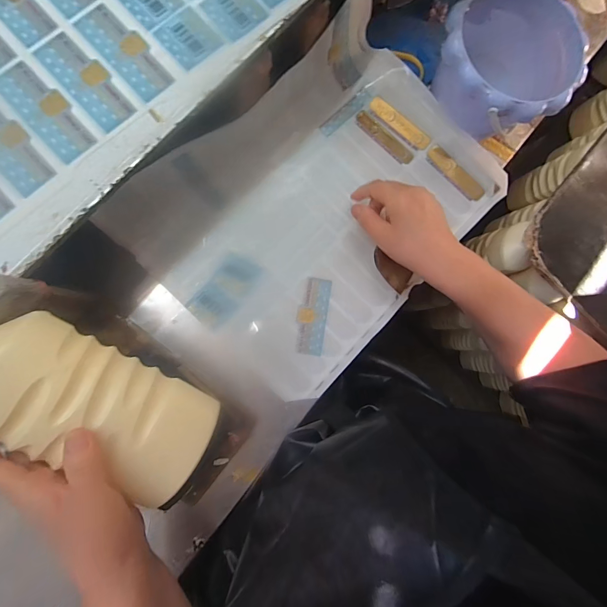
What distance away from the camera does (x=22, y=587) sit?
0.35 metres

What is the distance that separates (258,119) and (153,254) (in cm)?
19.9

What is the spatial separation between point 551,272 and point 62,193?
55.3cm

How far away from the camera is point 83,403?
0.816ft

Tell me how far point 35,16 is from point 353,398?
0.48 meters

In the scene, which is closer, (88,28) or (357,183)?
(88,28)

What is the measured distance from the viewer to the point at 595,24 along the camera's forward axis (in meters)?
0.52

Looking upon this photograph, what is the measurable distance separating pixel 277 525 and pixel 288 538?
18mm

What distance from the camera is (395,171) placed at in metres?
0.45

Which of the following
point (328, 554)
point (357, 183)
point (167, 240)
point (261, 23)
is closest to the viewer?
point (328, 554)

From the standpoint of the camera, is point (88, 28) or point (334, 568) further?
point (88, 28)

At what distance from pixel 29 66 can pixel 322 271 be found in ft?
1.10

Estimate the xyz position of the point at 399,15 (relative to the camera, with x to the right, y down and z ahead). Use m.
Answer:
(0.135, -0.407, 0.476)

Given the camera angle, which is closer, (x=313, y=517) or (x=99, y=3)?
(x=313, y=517)

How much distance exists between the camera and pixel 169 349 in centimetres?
40.0

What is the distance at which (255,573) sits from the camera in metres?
0.28

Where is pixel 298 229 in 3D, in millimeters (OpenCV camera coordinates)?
(-7, -94, 426)

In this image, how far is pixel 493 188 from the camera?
447 millimetres

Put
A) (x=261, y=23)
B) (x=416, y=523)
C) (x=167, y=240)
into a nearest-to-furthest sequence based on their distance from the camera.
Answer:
(x=416, y=523), (x=261, y=23), (x=167, y=240)

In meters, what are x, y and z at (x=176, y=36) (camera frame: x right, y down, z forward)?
(-0.113, -0.238, 0.301)

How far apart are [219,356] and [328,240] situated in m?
0.20

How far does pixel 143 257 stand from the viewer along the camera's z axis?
1.308 feet

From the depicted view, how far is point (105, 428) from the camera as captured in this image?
0.829ft
